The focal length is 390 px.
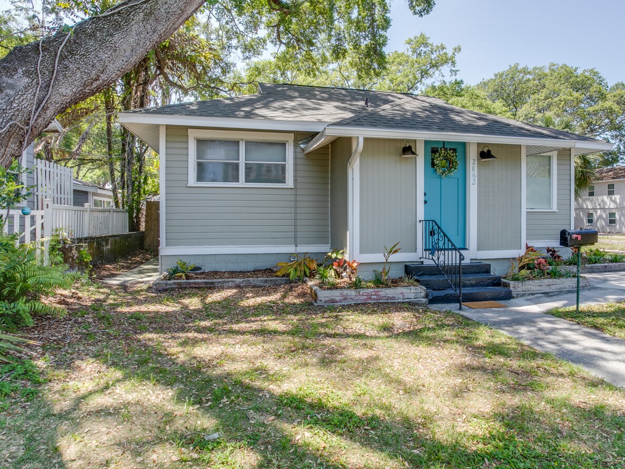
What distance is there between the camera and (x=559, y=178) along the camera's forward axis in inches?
336

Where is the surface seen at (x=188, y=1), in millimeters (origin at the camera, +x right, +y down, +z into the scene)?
(-2073, -3936, 6663)

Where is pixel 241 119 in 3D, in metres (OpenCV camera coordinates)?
(-1.30, -2.13, 7.25)

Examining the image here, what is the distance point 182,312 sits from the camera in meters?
5.56

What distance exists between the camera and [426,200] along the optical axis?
6.91 m

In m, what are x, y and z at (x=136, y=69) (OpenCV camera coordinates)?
(-5.35, -5.06, 12.26)

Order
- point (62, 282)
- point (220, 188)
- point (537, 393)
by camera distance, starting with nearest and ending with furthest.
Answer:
1. point (537, 393)
2. point (62, 282)
3. point (220, 188)

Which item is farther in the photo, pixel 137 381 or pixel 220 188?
pixel 220 188

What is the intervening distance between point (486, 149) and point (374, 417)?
5898 mm

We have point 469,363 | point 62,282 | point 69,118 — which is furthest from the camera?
point 69,118

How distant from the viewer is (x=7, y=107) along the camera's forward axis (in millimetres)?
5248

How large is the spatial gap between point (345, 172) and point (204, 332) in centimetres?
377

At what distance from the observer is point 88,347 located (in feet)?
13.2

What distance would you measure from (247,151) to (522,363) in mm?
6284

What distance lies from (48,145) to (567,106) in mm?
36546

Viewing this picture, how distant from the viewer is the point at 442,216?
7.02m

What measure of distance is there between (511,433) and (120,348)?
3.56 m

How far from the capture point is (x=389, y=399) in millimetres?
2920

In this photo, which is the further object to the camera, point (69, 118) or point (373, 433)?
point (69, 118)

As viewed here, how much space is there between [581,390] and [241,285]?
555 cm

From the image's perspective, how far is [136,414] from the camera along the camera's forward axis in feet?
9.08

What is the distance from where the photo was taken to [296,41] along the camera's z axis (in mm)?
13163

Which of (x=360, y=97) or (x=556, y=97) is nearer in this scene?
(x=360, y=97)
